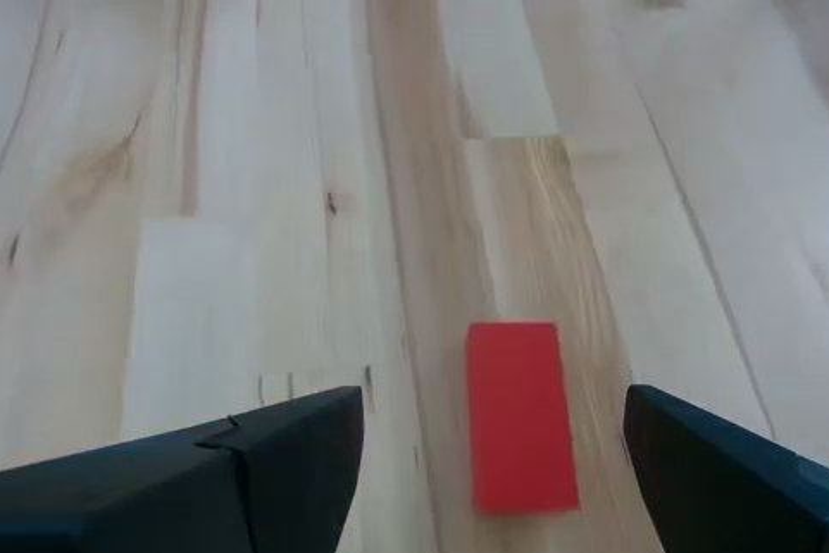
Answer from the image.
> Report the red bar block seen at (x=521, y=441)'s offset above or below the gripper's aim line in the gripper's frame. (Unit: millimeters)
Down 40 millimeters
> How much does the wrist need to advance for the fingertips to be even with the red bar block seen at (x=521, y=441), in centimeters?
5.3 centimeters
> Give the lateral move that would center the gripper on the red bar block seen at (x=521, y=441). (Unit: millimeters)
Right 13 millimeters
